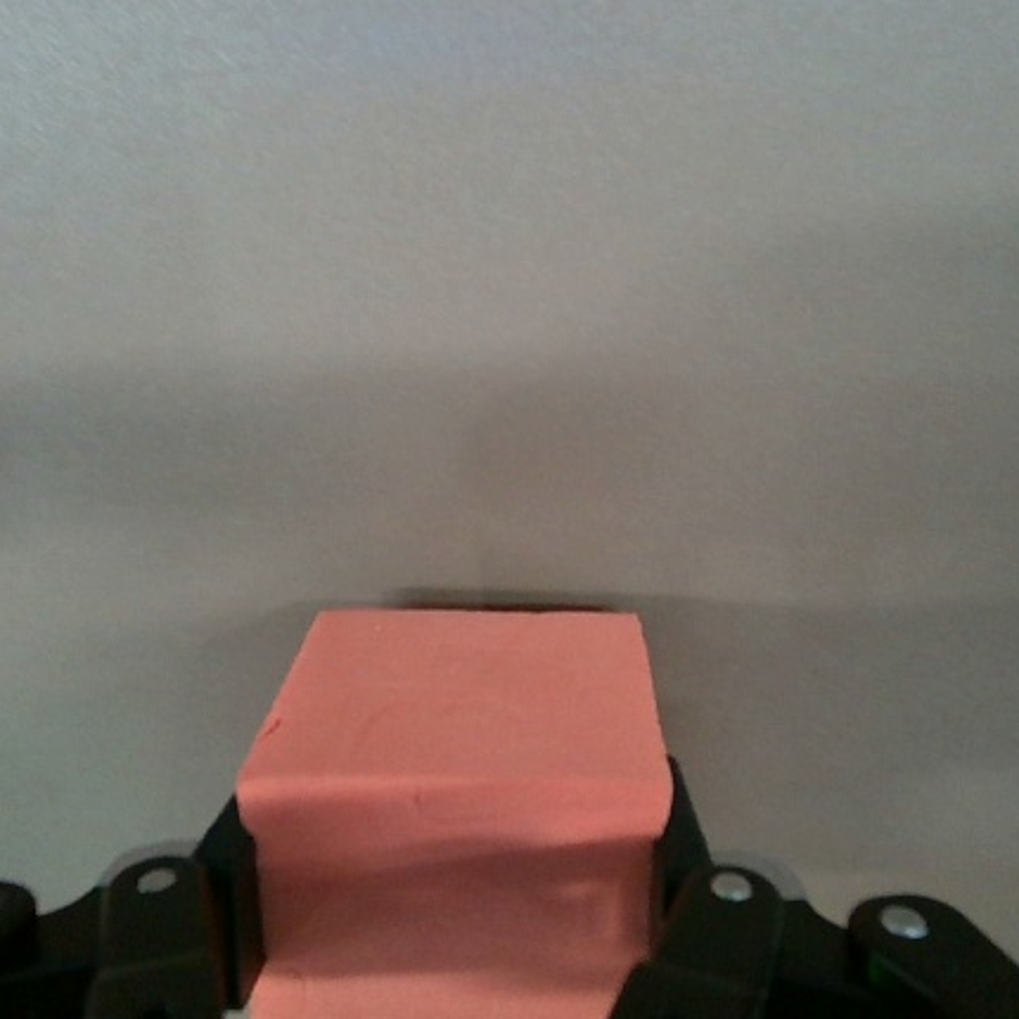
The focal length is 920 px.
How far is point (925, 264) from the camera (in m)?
0.161
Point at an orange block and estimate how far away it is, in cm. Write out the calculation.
Pixel: (453, 790)
Edges: (247, 823), (662, 823)
Span in pixels = 662 - 247 = 415 px
Physical span ≈ 5.7 cm
Distance from the camera = focal length × physical span / span in pixels = 920 × 5.7 / 415 = 12.6 cm
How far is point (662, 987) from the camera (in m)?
0.089
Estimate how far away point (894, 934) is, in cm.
10.4
